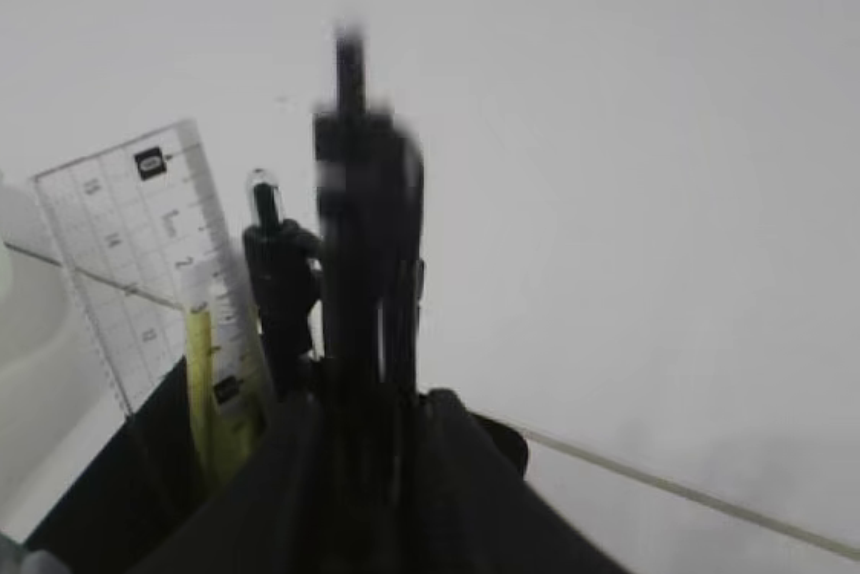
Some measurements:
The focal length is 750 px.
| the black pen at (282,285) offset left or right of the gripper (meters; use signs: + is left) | +0.015 |
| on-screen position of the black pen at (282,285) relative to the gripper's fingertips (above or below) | above |
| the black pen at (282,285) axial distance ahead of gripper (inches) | 1.1 |
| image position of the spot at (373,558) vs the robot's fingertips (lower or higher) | lower |
